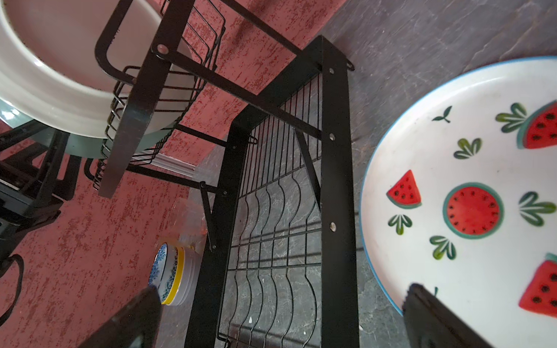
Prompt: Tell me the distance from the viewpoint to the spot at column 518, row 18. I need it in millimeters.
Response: That's 209mm.

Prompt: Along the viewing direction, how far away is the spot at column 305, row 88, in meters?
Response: Around 0.424m.

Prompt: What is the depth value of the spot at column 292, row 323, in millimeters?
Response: Maybe 326mm.

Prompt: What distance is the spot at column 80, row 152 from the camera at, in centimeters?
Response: Close to 25.4cm.

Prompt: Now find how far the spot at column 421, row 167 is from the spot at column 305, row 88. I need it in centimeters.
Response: Around 24.6cm, point to point.

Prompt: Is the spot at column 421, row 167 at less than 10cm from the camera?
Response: no

